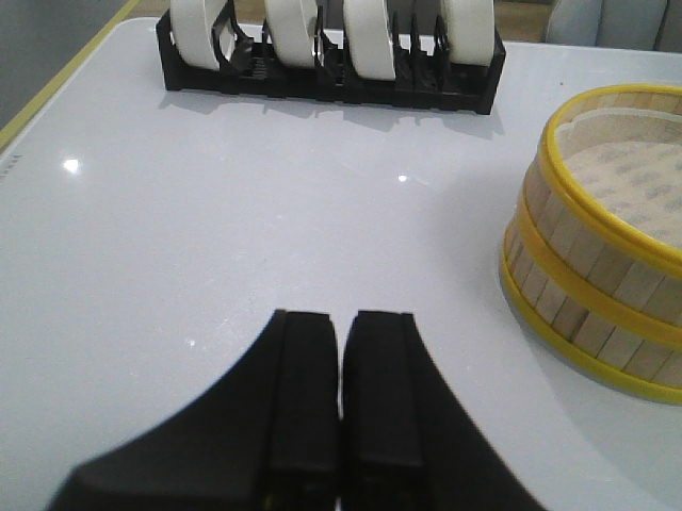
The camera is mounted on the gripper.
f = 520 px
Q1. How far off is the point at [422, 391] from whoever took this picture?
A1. about 8.8 centimeters

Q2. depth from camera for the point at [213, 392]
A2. about 8.2 centimeters

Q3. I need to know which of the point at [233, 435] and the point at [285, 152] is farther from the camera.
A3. the point at [285, 152]

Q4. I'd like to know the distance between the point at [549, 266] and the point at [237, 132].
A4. about 37.4 centimeters

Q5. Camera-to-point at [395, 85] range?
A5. about 64.8 centimeters

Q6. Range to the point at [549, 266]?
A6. about 37.4 centimeters

